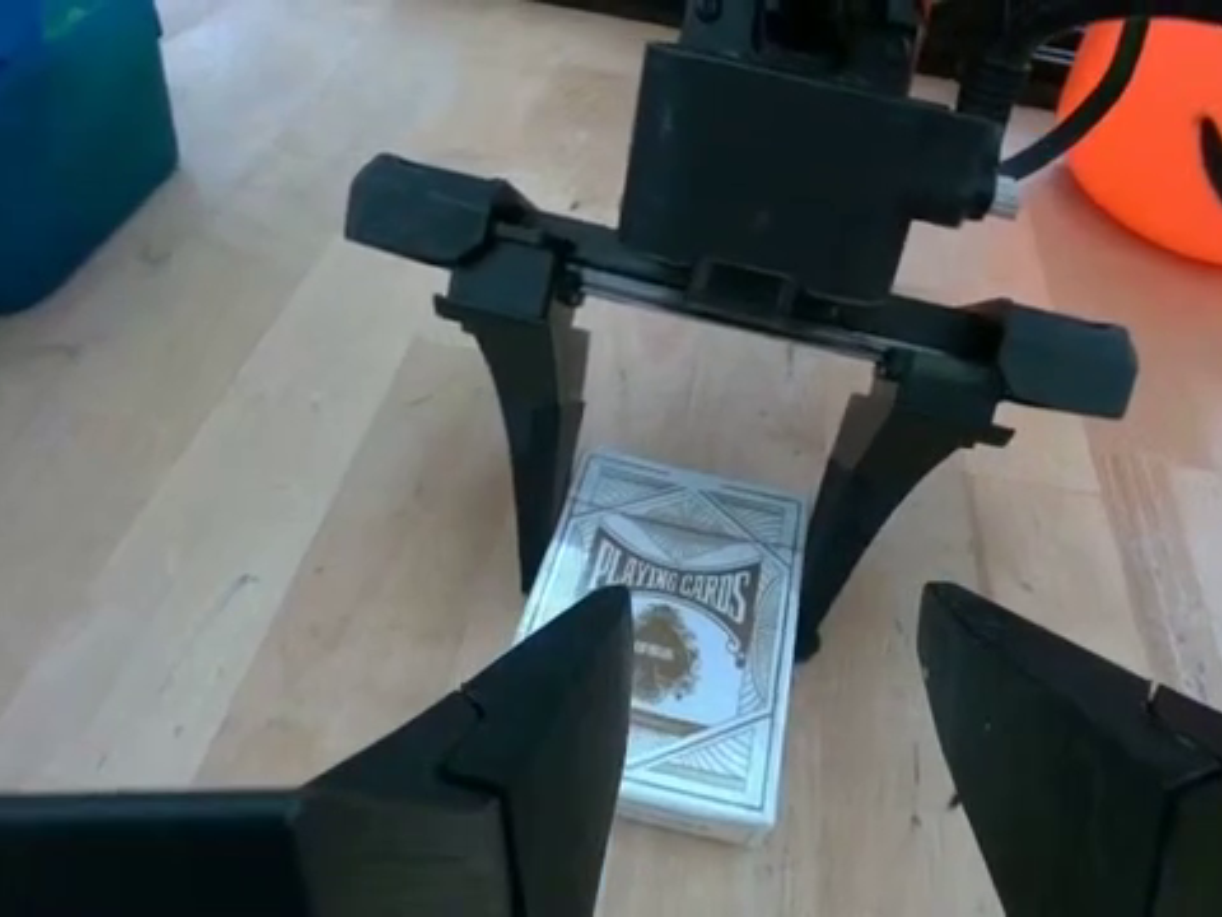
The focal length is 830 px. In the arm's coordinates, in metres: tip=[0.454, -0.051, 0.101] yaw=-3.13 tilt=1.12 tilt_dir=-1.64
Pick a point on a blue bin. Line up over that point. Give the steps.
Blue bin: pixel (11, 179)
Where the gripper would land: (670, 863)
Gap right in the picture ≈ -0.203 m
Gap up in the picture ≈ 0.163 m
Picture right, in the arm's axes = (cos(yaw), sin(yaw)) = (cos(-3.13), sin(-3.13)) = (-1.000, -0.012)
Picture up, in the arm's axes = (-sin(yaw), cos(yaw)) = (0.012, -1.000)
Move = gap right × picture right + gap up × picture up = -0.203 × (-1.000, -0.012) + 0.163 × (0.012, -1.000) = (0.205, -0.161) m
New position = tip + move = (0.454, -0.051) + (0.205, -0.161) = (0.659, -0.212) m
Distance to move = √(0.205² + (-0.161)²) = 0.261 m
Lined up before moving (within 0.02 m)? 0.261 ≥ 0.02, so no
